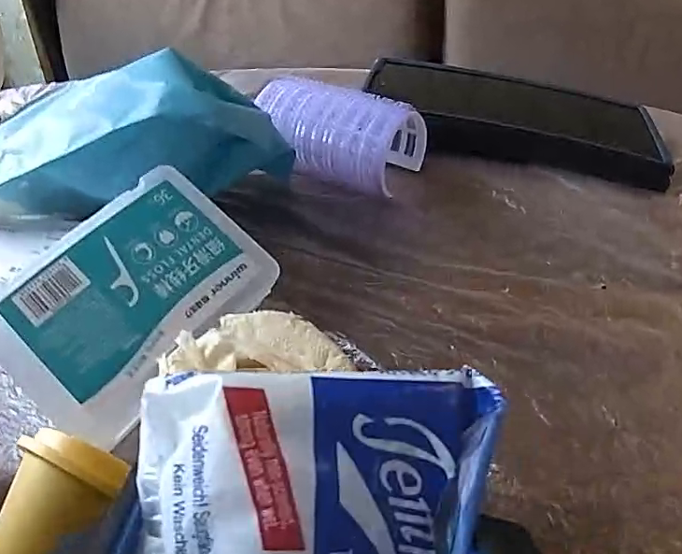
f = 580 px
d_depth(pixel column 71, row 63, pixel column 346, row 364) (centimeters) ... 121.5
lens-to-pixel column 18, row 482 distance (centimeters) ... 11.3
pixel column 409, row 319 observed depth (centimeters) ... 18.4
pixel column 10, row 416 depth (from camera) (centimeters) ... 15.8
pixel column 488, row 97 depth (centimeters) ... 27.1
